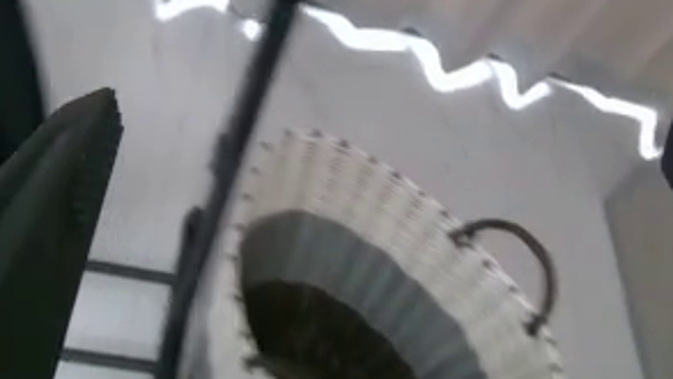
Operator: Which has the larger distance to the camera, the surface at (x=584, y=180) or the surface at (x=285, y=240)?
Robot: The surface at (x=584, y=180) is the farther one.
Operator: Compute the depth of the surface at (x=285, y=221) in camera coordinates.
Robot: Somewhere near 39.7 inches.
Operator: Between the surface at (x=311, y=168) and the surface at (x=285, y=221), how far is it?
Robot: Looks like 3.9 inches.
